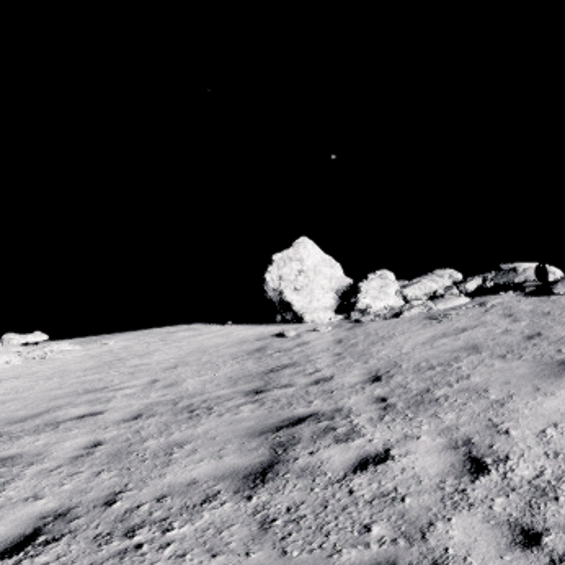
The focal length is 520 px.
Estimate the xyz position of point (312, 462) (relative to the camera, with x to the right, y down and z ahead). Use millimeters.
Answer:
(334, 1940, 5480)

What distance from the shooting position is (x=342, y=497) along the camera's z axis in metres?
4.55

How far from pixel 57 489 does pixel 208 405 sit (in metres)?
3.31

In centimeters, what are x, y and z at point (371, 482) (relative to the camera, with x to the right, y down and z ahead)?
(84, 188, 476)

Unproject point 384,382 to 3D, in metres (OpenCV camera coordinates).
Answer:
(1.72, 1.71, 8.60)

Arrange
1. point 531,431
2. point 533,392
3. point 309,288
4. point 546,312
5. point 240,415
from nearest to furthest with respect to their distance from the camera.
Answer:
point 531,431
point 533,392
point 240,415
point 546,312
point 309,288

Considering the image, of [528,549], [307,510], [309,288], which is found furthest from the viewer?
[309,288]

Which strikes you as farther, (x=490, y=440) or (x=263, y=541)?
(x=490, y=440)

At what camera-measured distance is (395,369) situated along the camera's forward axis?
9.36 metres

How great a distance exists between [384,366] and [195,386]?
3.90 m

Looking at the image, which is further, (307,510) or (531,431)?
(531,431)

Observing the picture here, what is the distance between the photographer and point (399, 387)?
8.10 m

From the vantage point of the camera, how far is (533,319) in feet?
36.9

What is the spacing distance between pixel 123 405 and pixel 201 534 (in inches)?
235

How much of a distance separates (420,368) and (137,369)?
7151 millimetres

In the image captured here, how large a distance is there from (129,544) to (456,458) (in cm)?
310

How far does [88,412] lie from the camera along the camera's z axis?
9.47m

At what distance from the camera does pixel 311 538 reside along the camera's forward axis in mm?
3867

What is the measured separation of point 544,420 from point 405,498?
2.20m

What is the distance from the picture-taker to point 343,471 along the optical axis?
513cm

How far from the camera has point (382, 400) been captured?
7.51 meters

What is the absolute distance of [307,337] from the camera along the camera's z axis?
1462 centimetres
